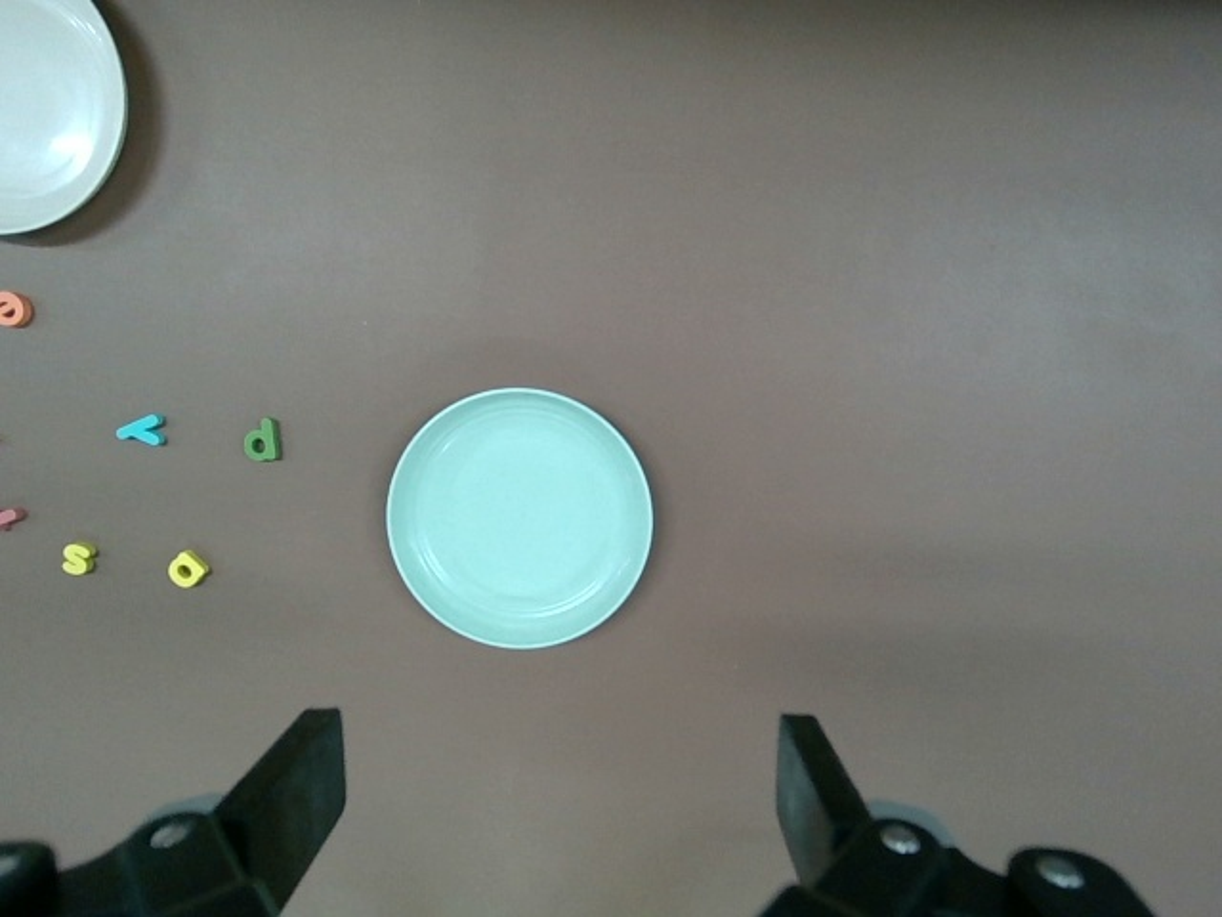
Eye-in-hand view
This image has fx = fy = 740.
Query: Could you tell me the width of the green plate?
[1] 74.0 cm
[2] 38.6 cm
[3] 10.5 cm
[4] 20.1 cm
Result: [4] 20.1 cm
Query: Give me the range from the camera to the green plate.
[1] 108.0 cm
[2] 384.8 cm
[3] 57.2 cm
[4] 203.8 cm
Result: [3] 57.2 cm
